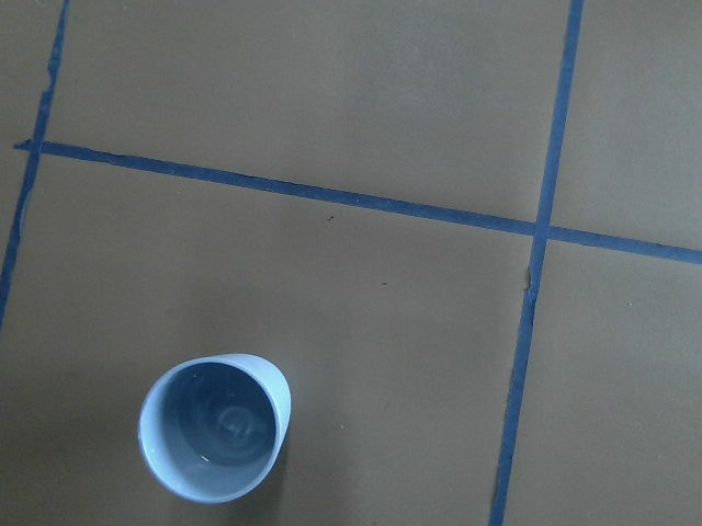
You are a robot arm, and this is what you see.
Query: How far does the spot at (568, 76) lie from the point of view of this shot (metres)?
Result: It's roughly 0.393 metres from the lens.
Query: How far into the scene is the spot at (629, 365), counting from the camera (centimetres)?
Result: The spot at (629, 365) sits about 37.7 centimetres away.
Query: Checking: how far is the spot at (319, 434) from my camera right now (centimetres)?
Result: It's 38.1 centimetres away.
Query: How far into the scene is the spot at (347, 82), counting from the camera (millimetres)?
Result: That's 398 millimetres.
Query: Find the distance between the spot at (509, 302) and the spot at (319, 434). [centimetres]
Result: Looks like 17.4 centimetres.
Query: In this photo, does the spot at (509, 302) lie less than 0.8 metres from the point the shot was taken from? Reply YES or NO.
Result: YES
